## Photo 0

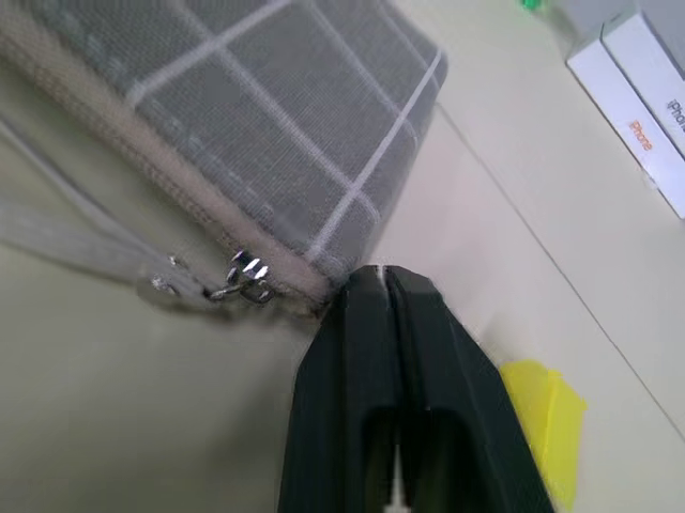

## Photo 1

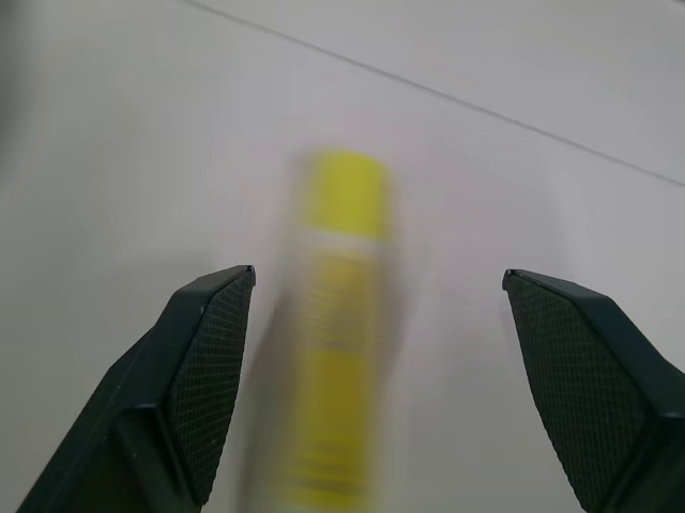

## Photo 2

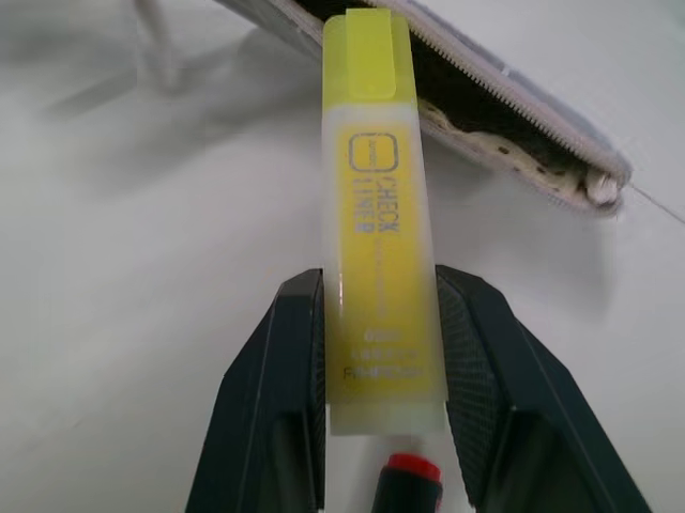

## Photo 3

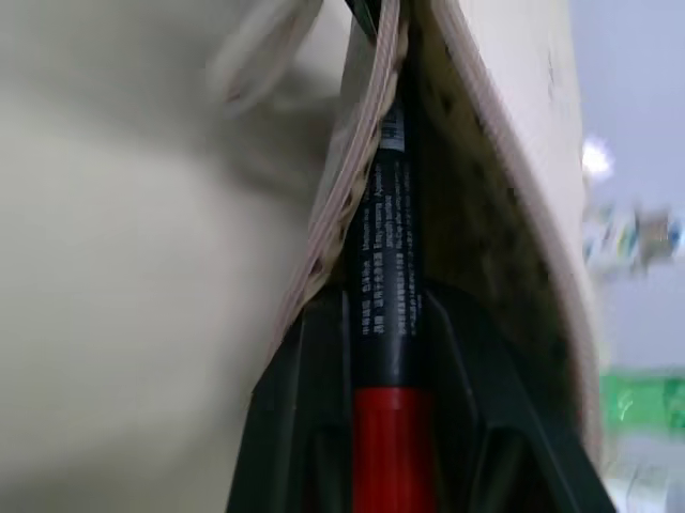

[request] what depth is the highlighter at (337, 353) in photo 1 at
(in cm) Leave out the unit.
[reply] 11.7
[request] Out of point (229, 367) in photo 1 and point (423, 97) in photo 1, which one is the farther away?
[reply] point (423, 97) in photo 1
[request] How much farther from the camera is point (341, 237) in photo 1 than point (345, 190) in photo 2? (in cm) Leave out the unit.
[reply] 4.3
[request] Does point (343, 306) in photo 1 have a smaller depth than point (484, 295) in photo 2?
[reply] no
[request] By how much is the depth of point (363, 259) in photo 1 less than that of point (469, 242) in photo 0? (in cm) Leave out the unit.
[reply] 2.3
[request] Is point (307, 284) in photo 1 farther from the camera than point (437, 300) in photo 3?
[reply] yes
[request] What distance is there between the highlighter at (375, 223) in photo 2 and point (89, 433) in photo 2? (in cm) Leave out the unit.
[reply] 10.4
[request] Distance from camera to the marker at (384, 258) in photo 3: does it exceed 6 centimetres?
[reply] yes
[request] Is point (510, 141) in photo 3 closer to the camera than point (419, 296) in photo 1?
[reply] yes
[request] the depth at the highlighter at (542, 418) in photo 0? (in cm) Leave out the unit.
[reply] 11.3
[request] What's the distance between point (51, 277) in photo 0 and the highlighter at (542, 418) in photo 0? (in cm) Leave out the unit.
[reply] 12.0
